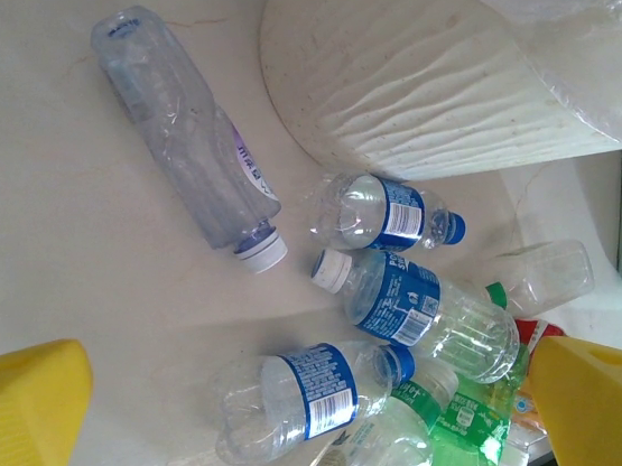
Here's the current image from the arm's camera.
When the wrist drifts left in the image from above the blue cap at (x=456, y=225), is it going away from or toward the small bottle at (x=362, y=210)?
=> Toward.
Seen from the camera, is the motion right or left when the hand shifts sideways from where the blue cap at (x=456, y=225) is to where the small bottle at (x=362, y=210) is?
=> Left.
